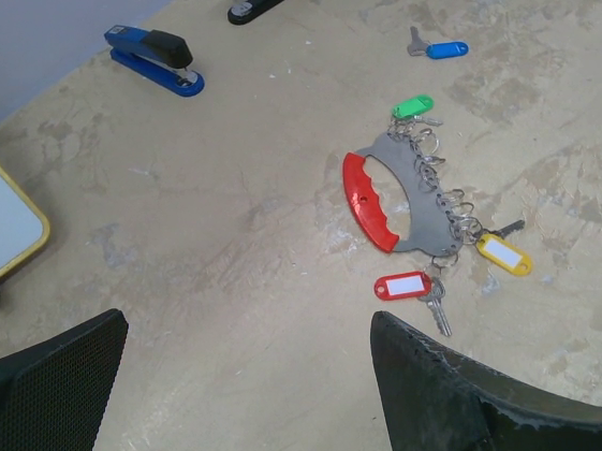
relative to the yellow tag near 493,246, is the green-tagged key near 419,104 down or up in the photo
up
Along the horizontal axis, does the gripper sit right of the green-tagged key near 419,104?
nope
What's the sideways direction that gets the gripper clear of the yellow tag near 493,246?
left
